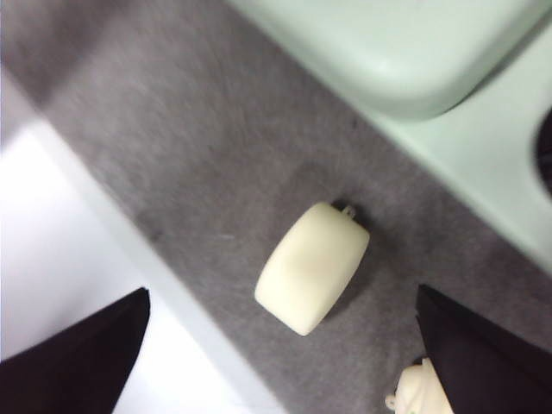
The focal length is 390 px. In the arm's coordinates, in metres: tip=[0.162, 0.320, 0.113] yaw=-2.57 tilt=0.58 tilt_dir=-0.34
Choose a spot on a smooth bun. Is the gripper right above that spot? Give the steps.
Smooth bun: pixel (313, 268)
Going straight down, the gripper lands at: (328, 281)
Error right in the picture ~ -0.007 m
Error up in the picture ~ 0.006 m
Picture right, in the arm's axes = (cos(yaw), sin(yaw)) = (cos(-2.57), sin(-2.57)) = (-0.841, -0.541)
Picture up, in the arm's axes = (-sin(yaw), cos(yaw)) = (0.541, -0.841)
Move = error right * picture right + error up * picture up = -0.007 * (-0.841, -0.541) + 0.006 * (0.541, -0.841) = (0.009, -0.001) m
Target = tip + move = (0.162, 0.320) + (0.009, -0.001) = (0.171, 0.319) m
Length of the move = sqrt(0.009**2 + (-0.001)**2) = 0.009 m
Lined up (within 0.02 m)? 0.009 < 0.02, so yes
